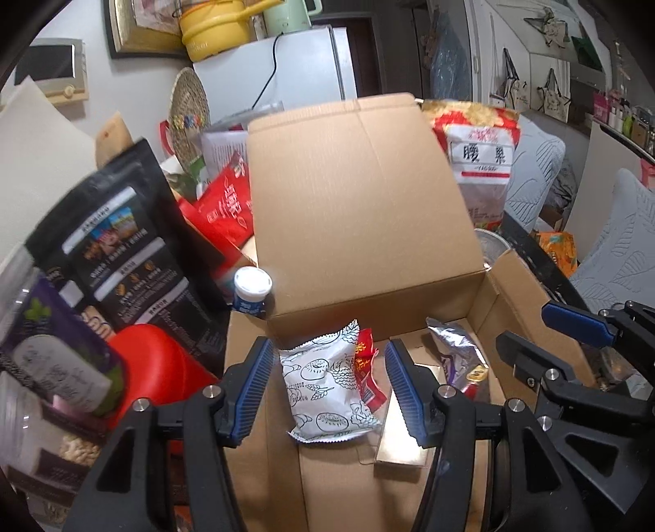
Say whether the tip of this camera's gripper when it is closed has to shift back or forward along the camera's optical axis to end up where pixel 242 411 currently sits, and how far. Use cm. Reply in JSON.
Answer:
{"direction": "back", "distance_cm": 6.0}

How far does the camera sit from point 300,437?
0.195 m

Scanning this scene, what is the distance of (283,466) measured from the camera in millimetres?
160

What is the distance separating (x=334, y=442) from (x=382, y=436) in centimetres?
6.0

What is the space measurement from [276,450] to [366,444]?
0.096 meters

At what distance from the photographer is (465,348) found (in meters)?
0.216

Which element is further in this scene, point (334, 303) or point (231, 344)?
point (334, 303)

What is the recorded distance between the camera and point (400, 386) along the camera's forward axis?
0.089 metres

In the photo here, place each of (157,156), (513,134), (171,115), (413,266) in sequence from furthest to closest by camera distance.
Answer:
(157,156), (171,115), (513,134), (413,266)

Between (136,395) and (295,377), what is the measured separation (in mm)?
131

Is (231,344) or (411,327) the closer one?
(231,344)

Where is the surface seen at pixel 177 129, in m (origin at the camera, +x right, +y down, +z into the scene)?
(-0.260, -0.259, 0.327)

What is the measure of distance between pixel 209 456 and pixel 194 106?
1.934 feet

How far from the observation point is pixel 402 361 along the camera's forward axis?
95 millimetres

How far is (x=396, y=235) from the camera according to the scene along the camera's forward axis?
0.780ft

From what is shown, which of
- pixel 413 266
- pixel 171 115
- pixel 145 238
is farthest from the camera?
pixel 171 115

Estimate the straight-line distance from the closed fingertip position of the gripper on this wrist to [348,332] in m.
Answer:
0.085

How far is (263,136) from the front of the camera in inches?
10.53

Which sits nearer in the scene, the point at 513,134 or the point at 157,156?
the point at 513,134

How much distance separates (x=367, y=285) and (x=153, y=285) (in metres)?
0.201

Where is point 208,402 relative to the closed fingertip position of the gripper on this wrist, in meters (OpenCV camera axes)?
(-0.038, 0.006, -0.062)

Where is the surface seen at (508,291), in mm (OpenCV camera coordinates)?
(178, 15, 199)

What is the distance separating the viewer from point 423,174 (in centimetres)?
24.6

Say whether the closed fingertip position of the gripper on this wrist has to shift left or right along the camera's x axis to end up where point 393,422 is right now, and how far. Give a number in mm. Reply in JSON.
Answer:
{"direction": "right", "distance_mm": 59}

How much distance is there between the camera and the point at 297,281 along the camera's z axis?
234 mm

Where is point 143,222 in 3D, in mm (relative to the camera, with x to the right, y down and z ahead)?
(-157, -46, 170)

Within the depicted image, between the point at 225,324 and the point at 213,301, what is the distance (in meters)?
0.034
